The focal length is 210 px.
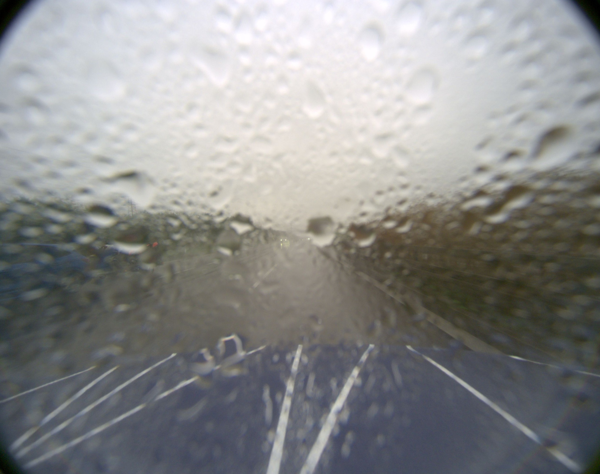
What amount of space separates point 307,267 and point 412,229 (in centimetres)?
433

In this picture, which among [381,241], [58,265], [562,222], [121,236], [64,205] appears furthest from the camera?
[121,236]

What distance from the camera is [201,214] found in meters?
43.9

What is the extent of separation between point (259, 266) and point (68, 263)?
7.59m

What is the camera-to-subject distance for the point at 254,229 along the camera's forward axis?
79785 mm

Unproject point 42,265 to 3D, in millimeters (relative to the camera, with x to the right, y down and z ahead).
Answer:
(-6888, 705, 5612)

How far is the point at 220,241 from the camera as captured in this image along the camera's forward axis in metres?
43.1

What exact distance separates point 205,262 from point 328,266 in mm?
9252

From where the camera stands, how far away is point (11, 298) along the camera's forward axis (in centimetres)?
493

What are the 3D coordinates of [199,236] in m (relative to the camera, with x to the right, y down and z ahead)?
(-17.88, -0.44, 37.20)

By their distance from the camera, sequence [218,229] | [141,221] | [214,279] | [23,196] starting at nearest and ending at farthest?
[214,279], [23,196], [141,221], [218,229]

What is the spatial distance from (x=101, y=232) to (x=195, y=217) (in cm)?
1644

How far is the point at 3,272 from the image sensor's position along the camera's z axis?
15.9ft

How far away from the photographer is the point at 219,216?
49.1 metres

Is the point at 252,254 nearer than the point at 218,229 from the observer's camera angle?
Yes

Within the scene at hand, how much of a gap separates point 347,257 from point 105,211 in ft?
85.6

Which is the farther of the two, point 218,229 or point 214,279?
point 218,229

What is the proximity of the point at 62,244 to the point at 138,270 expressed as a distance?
1301cm

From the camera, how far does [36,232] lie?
1459 cm

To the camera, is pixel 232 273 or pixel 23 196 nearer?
pixel 232 273

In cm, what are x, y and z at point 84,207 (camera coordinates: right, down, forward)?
(-2104, -308, 2048)

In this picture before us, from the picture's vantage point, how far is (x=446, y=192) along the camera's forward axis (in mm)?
5964

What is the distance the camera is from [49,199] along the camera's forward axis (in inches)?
658
